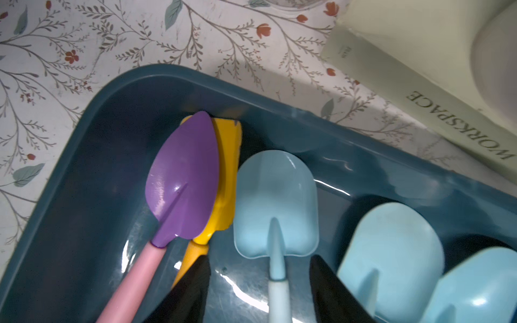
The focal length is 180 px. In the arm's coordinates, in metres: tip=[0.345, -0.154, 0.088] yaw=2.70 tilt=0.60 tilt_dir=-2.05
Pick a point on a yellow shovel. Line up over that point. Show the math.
Yellow shovel: at (229, 130)
Going straight down, the gripper lands at: (256, 233)
Error right in the image ~ -0.021 m
Error up in the image ~ 0.077 m
Image right, in the arm's axes = (cos(yaw), sin(yaw)) = (cos(2.70), sin(2.70)) = (-0.904, 0.427)
Image up, in the arm's axes = (-sin(yaw), cos(yaw)) = (-0.427, -0.904)
Move = error right * image right + error up * image up = -0.021 * (-0.904, 0.427) + 0.077 * (-0.427, -0.904) = (-0.014, -0.079) m
New position = tip + move = (0.345, -0.154) + (-0.014, -0.079) = (0.331, -0.233) m
Distance to move = sqrt((-0.014)**2 + (-0.079)**2) = 0.080 m
Lined up before moving (within 0.02 m)? 0.080 >= 0.02, so no
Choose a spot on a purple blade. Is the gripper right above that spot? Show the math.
Purple blade: at (182, 183)
Going straight down, the gripper lands at: (256, 233)
Error right in the image ~ -0.061 m
Error up in the image ~ 0.040 m
Image right, in the arm's axes = (cos(yaw), sin(yaw)) = (cos(2.70), sin(2.70)) = (-0.904, 0.427)
Image up, in the arm's axes = (-sin(yaw), cos(yaw)) = (-0.427, -0.904)
Move = error right * image right + error up * image up = -0.061 * (-0.904, 0.427) + 0.040 * (-0.427, -0.904) = (0.038, -0.062) m
New position = tip + move = (0.345, -0.154) + (0.038, -0.062) = (0.383, -0.216) m
Distance to move = sqrt(0.038**2 + (-0.062)**2) = 0.073 m
Lined up (within 0.02 m)? 0.073 >= 0.02, so no
